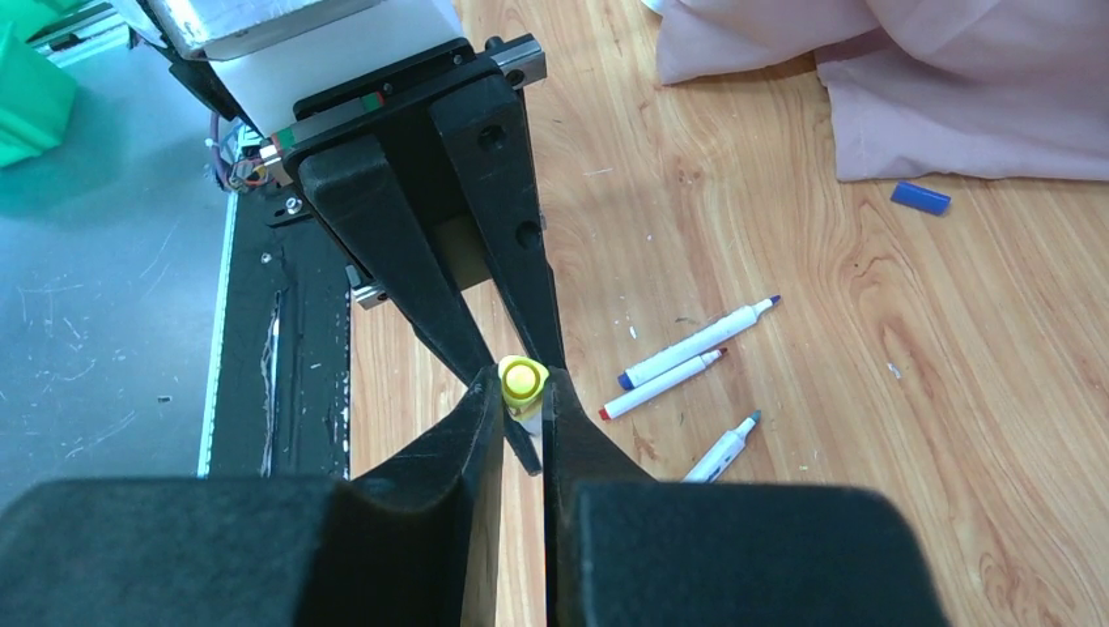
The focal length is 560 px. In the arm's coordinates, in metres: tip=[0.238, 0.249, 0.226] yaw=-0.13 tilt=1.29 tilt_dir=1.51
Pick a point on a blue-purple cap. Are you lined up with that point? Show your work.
Blue-purple cap: pixel (921, 197)
Spot straight below the gripper: (526, 383)
Offset right in the image ≈ 0.194 m
Offset up in the image ≈ 0.161 m
Image right, in the arm's axes = (cos(yaw), sin(yaw)) = (cos(-0.13), sin(-0.13)) = (0.992, -0.130)
Image up, in the arm's axes = (-sin(yaw), cos(yaw)) = (0.130, 0.992)
Move = offset right × image right + offset up × image up = 0.194 × (0.992, -0.130) + 0.161 × (0.130, 0.992) = (0.213, 0.134) m
New position = tip + move = (0.238, 0.249) + (0.213, 0.134) = (0.451, 0.383) m
Length of the move = √(0.213² + 0.134²) = 0.252 m
Lined up (within 0.02 m)? 0.252 ≥ 0.02, so no
